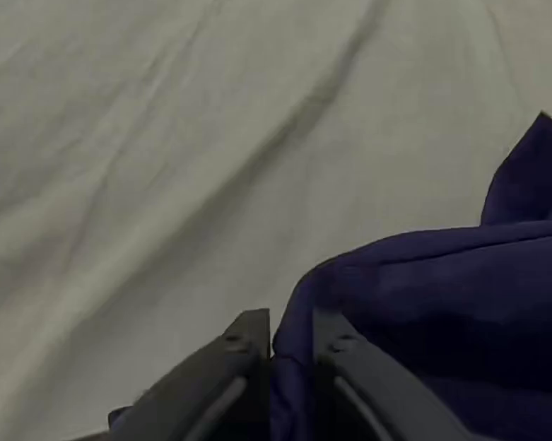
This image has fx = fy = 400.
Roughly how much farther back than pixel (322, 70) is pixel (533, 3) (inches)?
Pixel (533, 3) is 7 inches farther back.

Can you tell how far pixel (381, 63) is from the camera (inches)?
Roughly 10 inches.

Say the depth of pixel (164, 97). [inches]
About 8 inches.

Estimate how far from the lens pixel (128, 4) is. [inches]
Close to 10 inches.

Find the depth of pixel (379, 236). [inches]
That's 8 inches.

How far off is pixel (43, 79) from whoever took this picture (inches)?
It's about 8 inches away.

